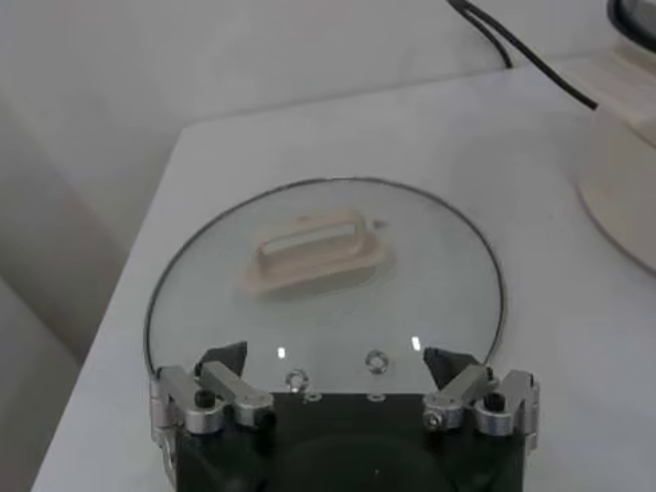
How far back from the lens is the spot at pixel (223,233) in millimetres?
416
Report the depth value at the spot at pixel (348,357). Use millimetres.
300
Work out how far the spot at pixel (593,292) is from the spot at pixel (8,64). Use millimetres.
684
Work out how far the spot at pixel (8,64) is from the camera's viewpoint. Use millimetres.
537
